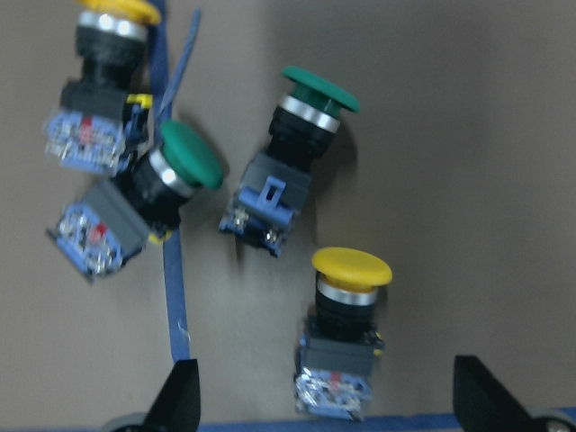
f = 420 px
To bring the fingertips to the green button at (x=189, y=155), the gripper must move 5.5 cm to the left, 8.2 cm up and 2.5 cm forward.
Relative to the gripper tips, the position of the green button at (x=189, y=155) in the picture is higher.
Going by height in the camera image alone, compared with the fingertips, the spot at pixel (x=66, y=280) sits higher.
